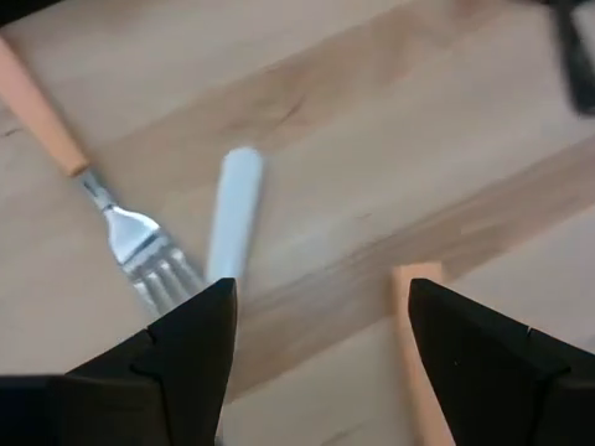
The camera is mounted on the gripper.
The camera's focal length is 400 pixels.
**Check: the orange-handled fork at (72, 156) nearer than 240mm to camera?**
Yes.

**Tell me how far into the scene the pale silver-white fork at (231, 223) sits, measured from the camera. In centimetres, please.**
Around 17.4cm.

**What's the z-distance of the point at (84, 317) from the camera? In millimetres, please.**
Around 164mm.

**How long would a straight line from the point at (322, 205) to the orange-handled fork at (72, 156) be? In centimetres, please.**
Around 11.7cm.

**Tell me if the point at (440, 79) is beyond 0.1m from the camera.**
Yes.

